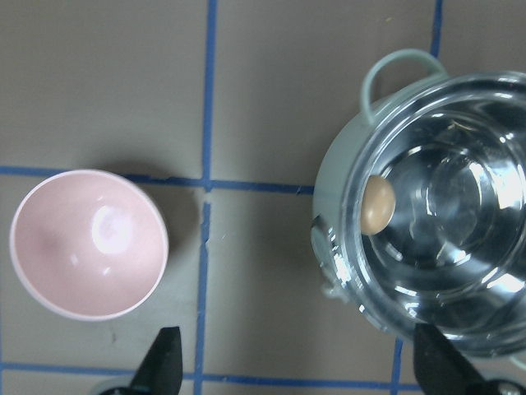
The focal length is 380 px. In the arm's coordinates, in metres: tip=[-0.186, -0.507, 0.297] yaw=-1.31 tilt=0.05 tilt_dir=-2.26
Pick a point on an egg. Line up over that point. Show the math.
Egg: pixel (379, 201)
Where the gripper would land: (268, 210)
Gap right in the image ≈ 0.104 m
Gap up in the image ≈ 0.023 m
Image right, in the arm's axes = (cos(yaw), sin(yaw)) = (cos(-1.31), sin(-1.31)) = (0.258, -0.966)
Image up, in the arm's axes = (-sin(yaw), cos(yaw)) = (0.966, 0.258)
Move = gap right * image right + gap up * image up = 0.104 * (0.258, -0.966) + 0.023 * (0.966, 0.258) = (0.049, -0.095) m
Goal = tip + move = (-0.186, -0.507) + (0.049, -0.095) = (-0.137, -0.602) m
Length of the move = sqrt(0.049^2 + (-0.095)^2) = 0.107 m
Lined up to begin with (within 0.02 m)? 0.107 >= 0.02, so no
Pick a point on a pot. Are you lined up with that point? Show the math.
Pot: pixel (445, 267)
Where the gripper would land: (268, 210)
Gap right in the image ≈ 0.193 m
Gap up in the image ≈ -0.057 m
Image right, in the arm's axes = (cos(yaw), sin(yaw)) = (cos(-1.31), sin(-1.31)) = (0.258, -0.966)
Image up, in the arm's axes = (-sin(yaw), cos(yaw)) = (0.966, 0.258)
Move = gap right * image right + gap up * image up = 0.193 * (0.258, -0.966) + (-0.057) * (0.966, 0.258) = (-0.005, -0.201) m
Goal = tip + move = (-0.186, -0.507) + (-0.005, -0.201) = (-0.191, -0.708) m
Length of the move = sqrt((-0.005)^2 + (-0.201)^2) = 0.201 m
Lined up (within 0.02 m)? 0.201 >= 0.02, so no
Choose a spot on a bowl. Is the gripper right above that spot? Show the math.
Bowl: pixel (88, 239)
Where the gripper would land: (268, 210)
Gap right in the image ≈ -0.205 m
Gap up in the image ≈ -0.026 m
Image right, in the arm's axes = (cos(yaw), sin(yaw)) = (cos(-1.31), sin(-1.31)) = (0.258, -0.966)
Image up, in the arm's axes = (-sin(yaw), cos(yaw)) = (0.966, 0.258)
Move = gap right * image right + gap up * image up = -0.205 * (0.258, -0.966) + (-0.026) * (0.966, 0.258) = (-0.078, 0.191) m
Goal = tip + move = (-0.186, -0.507) + (-0.078, 0.191) = (-0.264, -0.316) m
Length of the move = sqrt((-0.078)^2 + 0.191^2) = 0.206 m
Lined up (within 0.02 m)? 0.206 >= 0.02, so no
